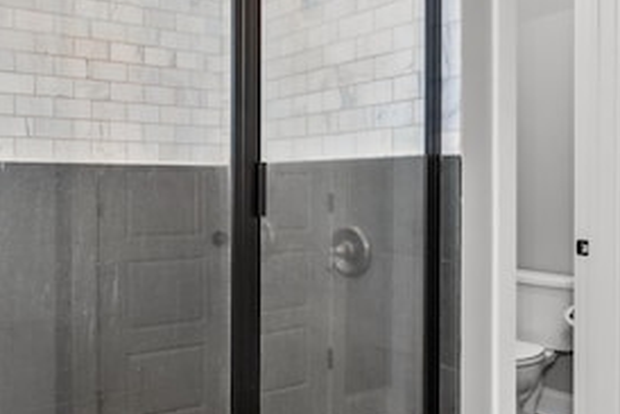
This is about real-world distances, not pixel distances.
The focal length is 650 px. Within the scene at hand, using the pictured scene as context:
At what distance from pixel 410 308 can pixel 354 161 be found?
1.61 feet

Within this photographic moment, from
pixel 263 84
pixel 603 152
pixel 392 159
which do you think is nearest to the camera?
pixel 263 84

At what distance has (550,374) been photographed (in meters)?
3.88

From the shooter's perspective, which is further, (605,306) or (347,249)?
(605,306)

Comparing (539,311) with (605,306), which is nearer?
(605,306)

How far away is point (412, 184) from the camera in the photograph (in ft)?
7.05

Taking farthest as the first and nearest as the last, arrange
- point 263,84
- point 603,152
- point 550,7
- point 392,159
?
1. point 550,7
2. point 603,152
3. point 392,159
4. point 263,84

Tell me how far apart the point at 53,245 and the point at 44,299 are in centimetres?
17

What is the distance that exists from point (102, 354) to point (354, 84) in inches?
45.2

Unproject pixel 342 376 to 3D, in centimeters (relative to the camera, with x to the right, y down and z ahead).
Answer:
(8, 52, 209)

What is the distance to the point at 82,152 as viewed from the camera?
2.01 m

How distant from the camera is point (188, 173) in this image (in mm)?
1932

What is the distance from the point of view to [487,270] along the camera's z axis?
2.20 m

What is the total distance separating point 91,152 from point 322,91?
75 cm

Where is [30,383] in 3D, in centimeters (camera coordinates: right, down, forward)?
(-85, 54, 185)

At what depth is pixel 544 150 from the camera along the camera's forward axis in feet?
12.7

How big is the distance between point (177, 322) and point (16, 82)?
2.90ft

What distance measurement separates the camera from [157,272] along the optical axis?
191cm

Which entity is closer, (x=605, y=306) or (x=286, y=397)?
(x=286, y=397)

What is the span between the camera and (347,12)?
6.80ft

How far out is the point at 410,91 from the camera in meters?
2.15

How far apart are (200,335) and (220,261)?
0.24 metres

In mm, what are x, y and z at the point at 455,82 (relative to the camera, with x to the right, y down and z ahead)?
(408, -373, 2105)
